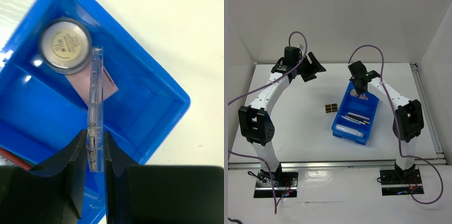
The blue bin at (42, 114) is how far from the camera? Around 249 millimeters.
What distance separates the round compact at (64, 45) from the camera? Around 202 millimeters.
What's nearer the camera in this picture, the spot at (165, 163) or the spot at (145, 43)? The spot at (145, 43).
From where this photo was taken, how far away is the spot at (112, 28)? Around 176 millimeters.
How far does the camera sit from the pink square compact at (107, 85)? Around 249 millimeters.
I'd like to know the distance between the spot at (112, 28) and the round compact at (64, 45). Around 59 millimeters.
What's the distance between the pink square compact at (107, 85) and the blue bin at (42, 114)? Around 99 millimeters.
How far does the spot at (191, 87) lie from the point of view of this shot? Around 325 millimeters.
